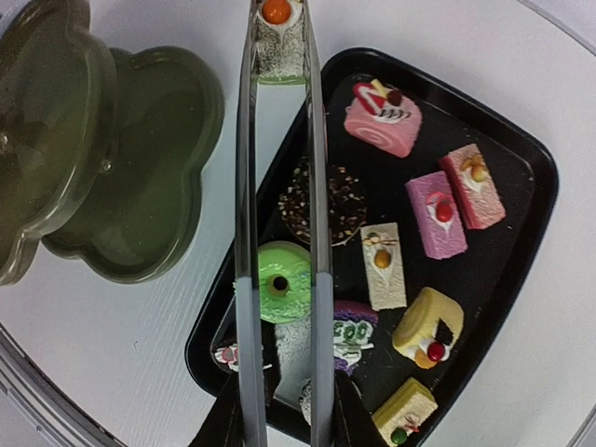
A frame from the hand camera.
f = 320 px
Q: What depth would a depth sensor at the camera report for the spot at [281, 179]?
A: 0.267 m
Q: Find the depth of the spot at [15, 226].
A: 0.151 m
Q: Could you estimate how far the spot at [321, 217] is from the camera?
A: 0.082 m
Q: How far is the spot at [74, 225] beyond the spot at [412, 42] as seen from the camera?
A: 0.046 m
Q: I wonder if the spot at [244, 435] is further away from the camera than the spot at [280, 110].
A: No
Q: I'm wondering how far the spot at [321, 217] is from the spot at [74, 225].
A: 0.341 m
